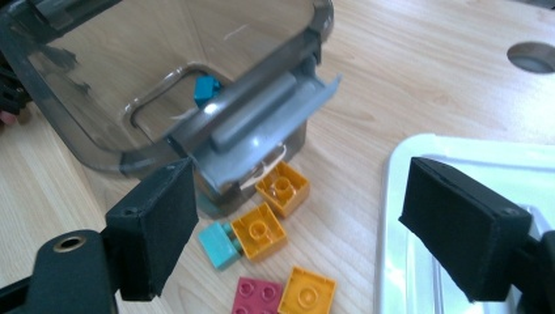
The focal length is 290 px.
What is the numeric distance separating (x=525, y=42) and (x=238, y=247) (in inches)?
14.14

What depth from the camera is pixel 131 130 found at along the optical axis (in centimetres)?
31.1

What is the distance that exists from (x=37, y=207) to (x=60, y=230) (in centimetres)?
4.5

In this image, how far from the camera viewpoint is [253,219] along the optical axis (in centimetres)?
21.8

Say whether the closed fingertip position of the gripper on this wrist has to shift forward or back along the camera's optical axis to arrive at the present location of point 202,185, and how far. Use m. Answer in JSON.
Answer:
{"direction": "forward", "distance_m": 0.065}

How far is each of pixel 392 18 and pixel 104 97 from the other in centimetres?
35.1

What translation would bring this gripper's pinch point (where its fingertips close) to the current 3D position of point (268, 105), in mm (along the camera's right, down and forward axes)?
(-13, -35, 43)

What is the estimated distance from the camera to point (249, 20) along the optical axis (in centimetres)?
24.0

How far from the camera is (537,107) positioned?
255 mm

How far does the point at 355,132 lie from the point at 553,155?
15.0 cm

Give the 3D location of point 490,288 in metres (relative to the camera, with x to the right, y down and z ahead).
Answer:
(0.050, 0.031, 0.067)

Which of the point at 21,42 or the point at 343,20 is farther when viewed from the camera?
the point at 343,20

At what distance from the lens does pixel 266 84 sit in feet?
0.477

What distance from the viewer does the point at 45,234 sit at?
0.257m

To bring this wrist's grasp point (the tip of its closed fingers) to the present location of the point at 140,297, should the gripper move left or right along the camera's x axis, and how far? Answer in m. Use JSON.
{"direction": "left", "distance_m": 0.042}

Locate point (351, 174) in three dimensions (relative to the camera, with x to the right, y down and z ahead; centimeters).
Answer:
(6.4, 1.5, 24.5)

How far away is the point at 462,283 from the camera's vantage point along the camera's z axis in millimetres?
72

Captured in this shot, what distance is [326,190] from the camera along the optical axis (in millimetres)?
241

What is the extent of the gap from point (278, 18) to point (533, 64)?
0.270 meters

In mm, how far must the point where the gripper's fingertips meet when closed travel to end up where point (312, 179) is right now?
138

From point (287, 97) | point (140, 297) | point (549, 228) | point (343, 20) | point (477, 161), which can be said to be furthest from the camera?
point (343, 20)

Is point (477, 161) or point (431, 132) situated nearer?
point (477, 161)

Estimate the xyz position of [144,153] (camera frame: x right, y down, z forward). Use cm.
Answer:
(-5.7, -0.1, 12.3)

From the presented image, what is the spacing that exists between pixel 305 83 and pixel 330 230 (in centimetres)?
11.7

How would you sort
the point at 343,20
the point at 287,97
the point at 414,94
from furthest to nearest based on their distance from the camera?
1. the point at 343,20
2. the point at 414,94
3. the point at 287,97

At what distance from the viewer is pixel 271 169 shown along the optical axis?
0.764 feet

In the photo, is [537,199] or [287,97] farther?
[537,199]
